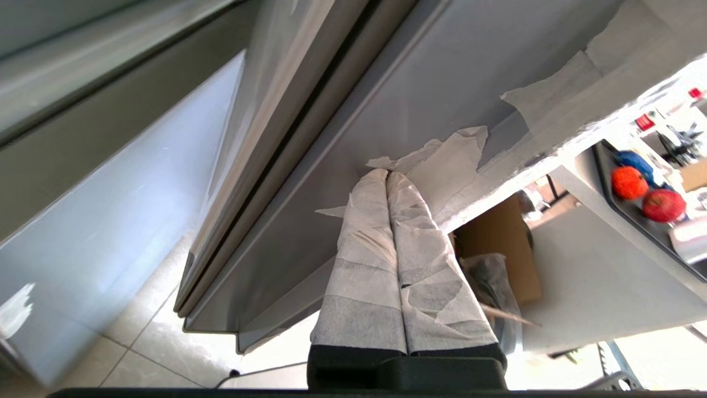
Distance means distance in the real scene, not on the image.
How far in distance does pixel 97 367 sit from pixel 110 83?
79.6cm

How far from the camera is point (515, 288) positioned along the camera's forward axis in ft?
4.47

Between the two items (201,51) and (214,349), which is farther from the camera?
(214,349)

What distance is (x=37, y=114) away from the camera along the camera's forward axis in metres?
0.31

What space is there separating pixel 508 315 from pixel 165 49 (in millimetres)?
1297

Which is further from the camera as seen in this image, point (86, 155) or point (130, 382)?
point (130, 382)

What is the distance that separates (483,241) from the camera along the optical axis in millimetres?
1584

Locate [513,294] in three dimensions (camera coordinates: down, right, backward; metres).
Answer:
(0.341, 0.605, -1.356)

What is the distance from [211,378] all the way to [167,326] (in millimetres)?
186

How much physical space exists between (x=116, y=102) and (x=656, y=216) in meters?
1.04

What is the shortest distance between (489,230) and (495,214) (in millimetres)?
72

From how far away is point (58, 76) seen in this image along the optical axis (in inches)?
11.71

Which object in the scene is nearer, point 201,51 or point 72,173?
point 72,173

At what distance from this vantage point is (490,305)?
1324 mm

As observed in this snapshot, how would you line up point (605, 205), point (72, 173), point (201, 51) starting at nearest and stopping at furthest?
point (72, 173) < point (201, 51) < point (605, 205)

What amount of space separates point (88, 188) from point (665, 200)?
1.04 m

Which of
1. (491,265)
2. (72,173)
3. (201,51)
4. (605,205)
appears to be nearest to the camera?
(72,173)

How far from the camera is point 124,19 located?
0.34 meters

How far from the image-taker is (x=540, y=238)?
1.58 metres

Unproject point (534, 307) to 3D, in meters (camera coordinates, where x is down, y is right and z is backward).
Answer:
(0.396, 0.702, -1.388)

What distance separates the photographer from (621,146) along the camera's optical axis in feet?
3.14

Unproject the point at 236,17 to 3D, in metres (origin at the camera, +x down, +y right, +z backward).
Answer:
(-0.281, -0.176, -0.534)

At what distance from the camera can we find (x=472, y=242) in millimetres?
1626
